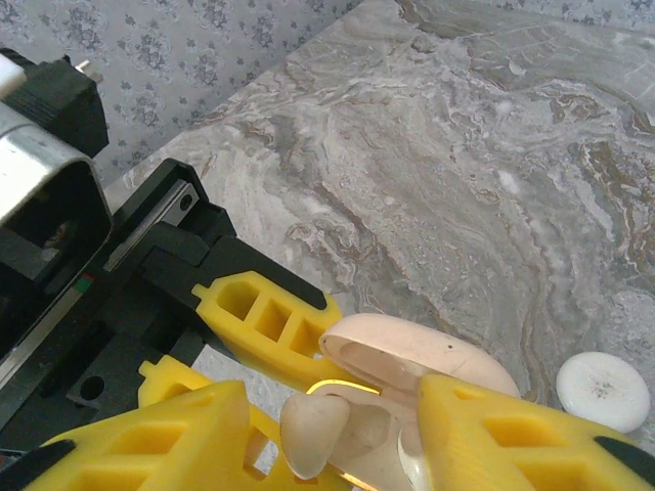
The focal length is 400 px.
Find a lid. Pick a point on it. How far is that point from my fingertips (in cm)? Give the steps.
Where the fingertips would meet: pixel (333, 396), depth ~ 9.4 cm
Lid: pixel (390, 352), depth ~ 9.7 cm
Ahead = object depth - fingertip depth = 9.7 - 9.4 = 0.3 cm
Right of the fingertips ~ 1.4 cm
Down from the fingertips ~ -1.0 cm
Distance = sqrt(ahead**2 + right**2 + down**2) = sqrt(0.3**2 + 1.4**2 + (-1.0)**2) = 1.7 cm
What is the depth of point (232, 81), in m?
0.660
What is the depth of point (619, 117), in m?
0.385
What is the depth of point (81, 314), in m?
0.112
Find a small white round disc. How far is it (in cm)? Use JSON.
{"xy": [601, 389], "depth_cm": 24.5}
